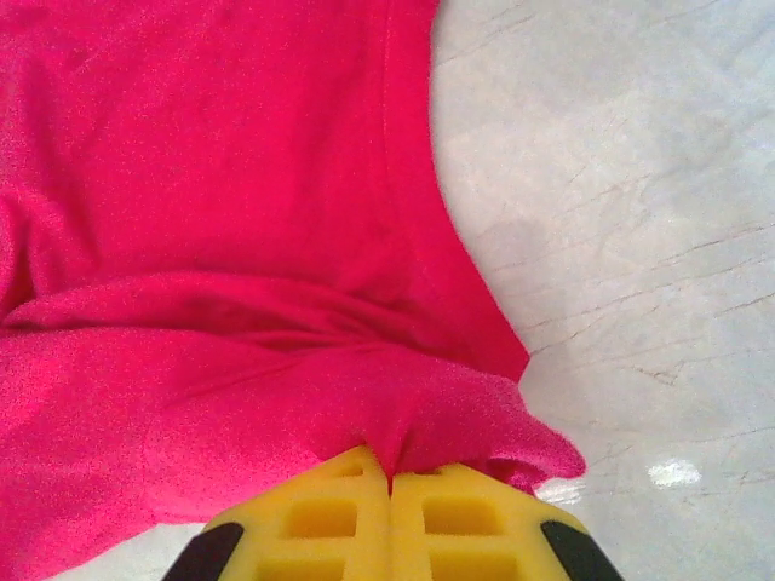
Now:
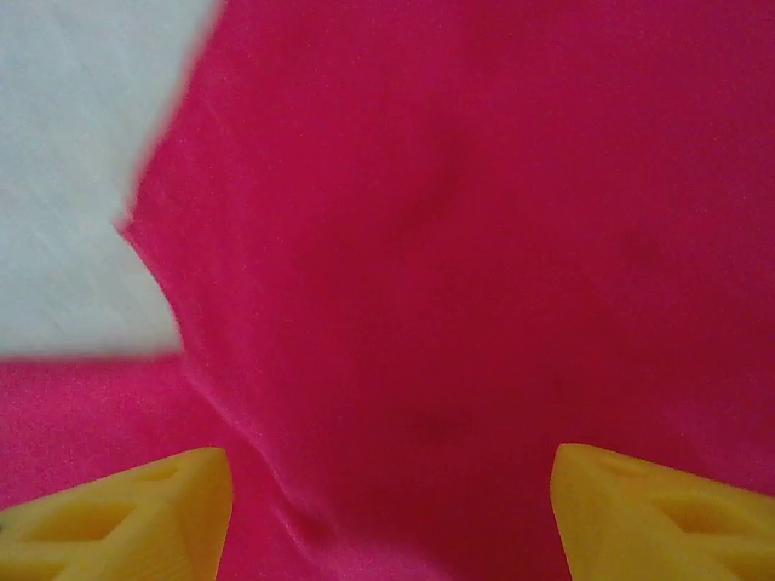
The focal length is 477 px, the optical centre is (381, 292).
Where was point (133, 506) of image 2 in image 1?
on the gripper
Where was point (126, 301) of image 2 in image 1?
out of view
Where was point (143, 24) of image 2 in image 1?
out of view
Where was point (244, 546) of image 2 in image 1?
out of view
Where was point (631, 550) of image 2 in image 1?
on the gripper
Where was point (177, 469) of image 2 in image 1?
on the gripper
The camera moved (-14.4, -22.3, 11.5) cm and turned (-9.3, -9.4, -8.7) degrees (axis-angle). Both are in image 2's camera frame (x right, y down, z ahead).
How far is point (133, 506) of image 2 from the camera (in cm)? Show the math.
Match in image 1: it moves with the camera, so can't triangulate
Estimated depth ≈ 7.0 cm
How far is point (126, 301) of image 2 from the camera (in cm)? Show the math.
Match in image 1: out of view, so can't triangulate
Estimated depth ≈ 18.4 cm
